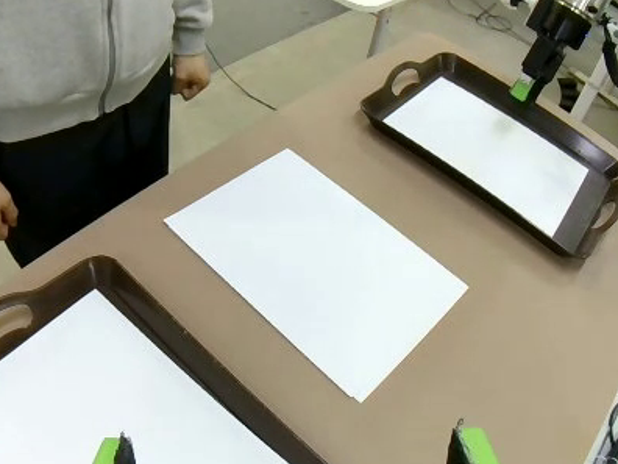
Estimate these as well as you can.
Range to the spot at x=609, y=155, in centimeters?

~84.6 centimeters.

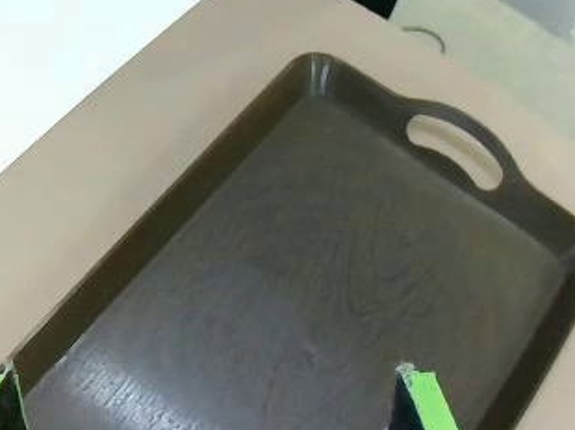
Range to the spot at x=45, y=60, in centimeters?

~54.0 centimeters.

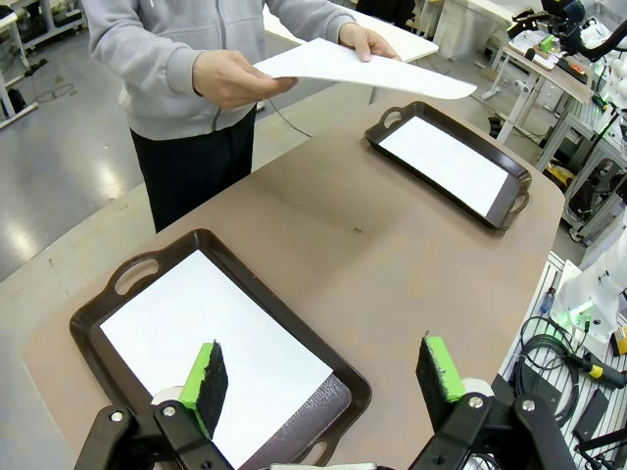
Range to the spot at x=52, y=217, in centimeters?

~162.4 centimeters.

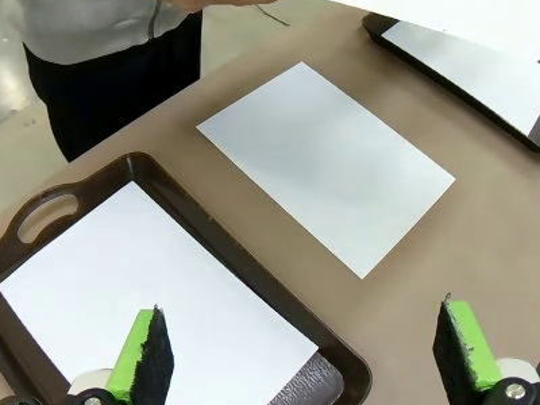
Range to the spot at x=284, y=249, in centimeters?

~56.3 centimeters.

